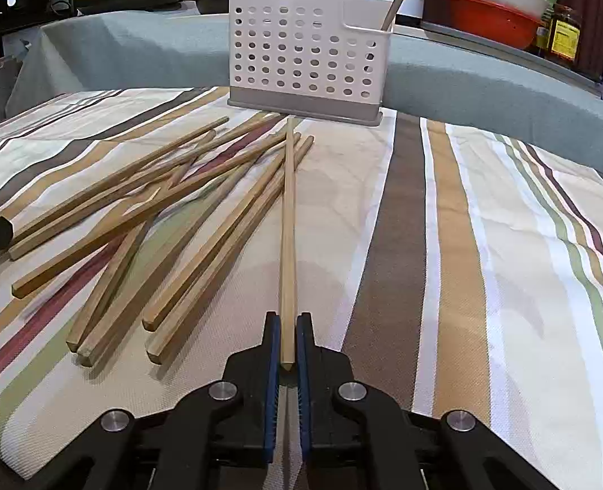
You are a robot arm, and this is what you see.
Out of pixel (395, 148) and pixel (418, 299), which one is the farther away? pixel (395, 148)
Pixel (36, 362) vs pixel (322, 149), which is nearer the lens? pixel (36, 362)
Does pixel (528, 364) fall at a range of less than 5.8 cm from the camera? Write 1 for yes and 0 for no. 0
From where this photo was taken, how far away is pixel (520, 338), in centimeters? 13.2
